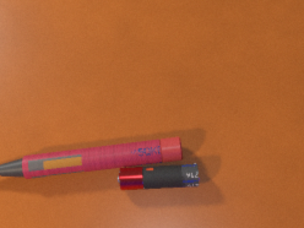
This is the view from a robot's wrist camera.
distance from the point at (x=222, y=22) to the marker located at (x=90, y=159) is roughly 0.14 m
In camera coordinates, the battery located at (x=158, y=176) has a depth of 0.29 m.
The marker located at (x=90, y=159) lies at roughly 0.30 m from the camera.
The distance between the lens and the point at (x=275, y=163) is 0.30 m.
